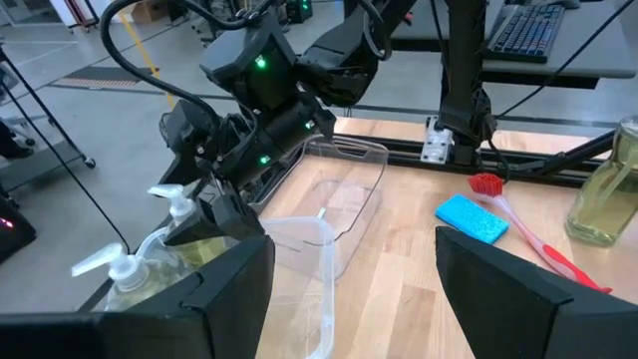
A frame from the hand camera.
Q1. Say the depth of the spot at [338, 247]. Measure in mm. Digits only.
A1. 566

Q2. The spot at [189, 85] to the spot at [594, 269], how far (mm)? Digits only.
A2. 3796

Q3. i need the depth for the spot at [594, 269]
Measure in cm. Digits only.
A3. 47.0

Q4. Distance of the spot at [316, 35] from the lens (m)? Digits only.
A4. 4.244

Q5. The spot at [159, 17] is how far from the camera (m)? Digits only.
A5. 5.567

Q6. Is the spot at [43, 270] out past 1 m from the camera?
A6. Yes

